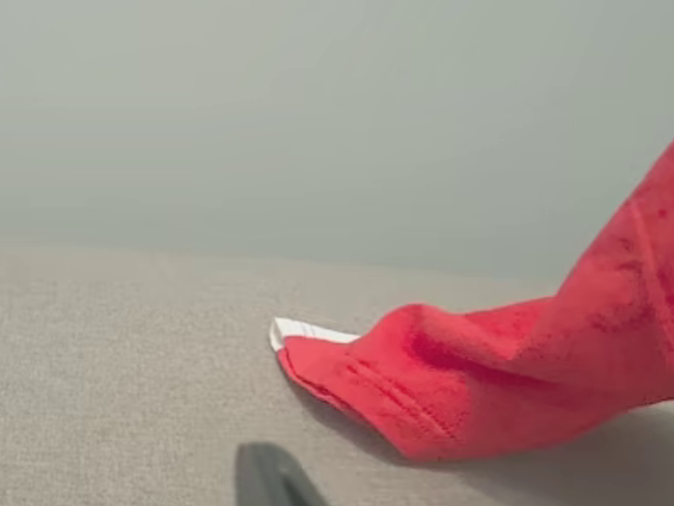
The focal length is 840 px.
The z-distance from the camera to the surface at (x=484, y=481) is 34.9 centimetres.
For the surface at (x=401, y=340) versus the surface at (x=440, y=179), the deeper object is the surface at (x=440, y=179).
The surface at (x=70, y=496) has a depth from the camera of 28.6 centimetres.
